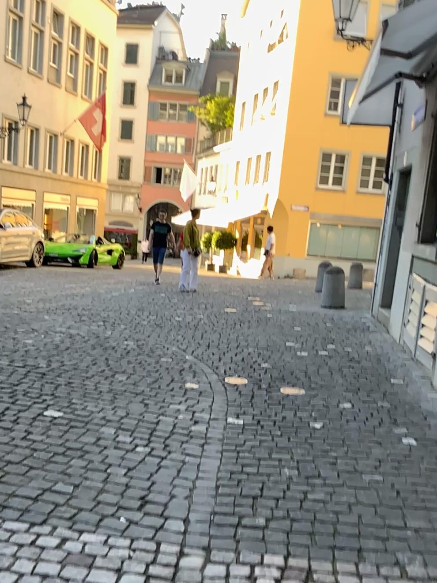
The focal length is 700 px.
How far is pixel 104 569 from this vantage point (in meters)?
2.45

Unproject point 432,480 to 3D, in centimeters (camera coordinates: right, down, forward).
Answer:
(109, 96, 354)

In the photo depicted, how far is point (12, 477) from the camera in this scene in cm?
317

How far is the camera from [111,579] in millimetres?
2385

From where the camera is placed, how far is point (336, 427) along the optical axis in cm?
441

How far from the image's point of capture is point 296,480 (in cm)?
349

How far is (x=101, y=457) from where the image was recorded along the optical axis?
11.8ft

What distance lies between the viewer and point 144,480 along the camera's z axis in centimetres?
334

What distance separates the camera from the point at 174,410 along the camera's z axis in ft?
15.1

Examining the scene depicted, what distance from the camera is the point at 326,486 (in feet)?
11.2
